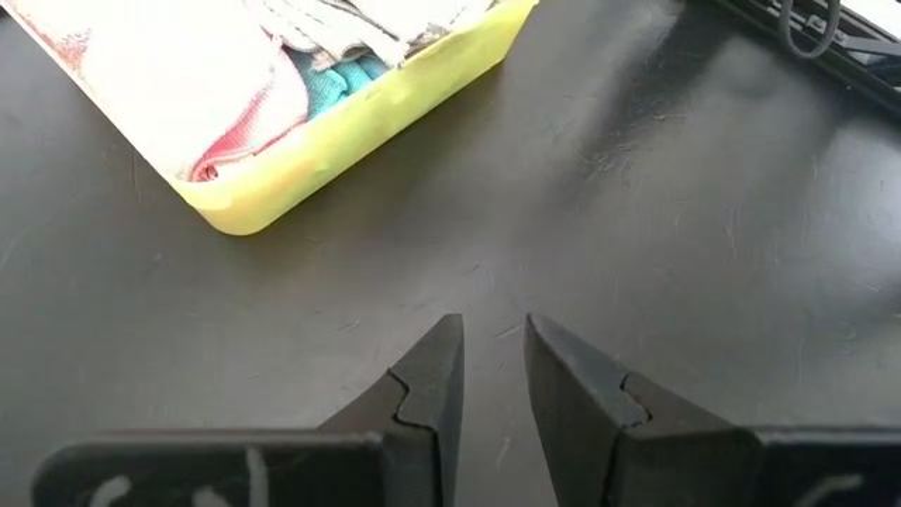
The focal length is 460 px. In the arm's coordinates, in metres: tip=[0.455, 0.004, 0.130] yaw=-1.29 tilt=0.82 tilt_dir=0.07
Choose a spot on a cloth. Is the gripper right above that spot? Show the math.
Cloth: at (183, 71)
Going straight down, the gripper lands at: (419, 407)
Error right in the picture ≈ -0.119 m
Error up in the picture ≈ 0.132 m
Picture right, in the arm's axes = (cos(yaw), sin(yaw)) = (cos(-1.29), sin(-1.29)) = (0.277, -0.961)
Picture up, in the arm's axes = (-sin(yaw), cos(yaw)) = (0.961, 0.277)
Move = error right * picture right + error up * picture up = -0.119 * (0.277, -0.961) + 0.132 * (0.961, 0.277) = (0.094, 0.151) m
New position = tip + move = (0.455, 0.004) + (0.094, 0.151) = (0.549, 0.155) m
Length of the move = sqrt(0.094^2 + 0.151^2) = 0.178 m
Lined up (within 0.02 m)? 0.178 >= 0.02, so no
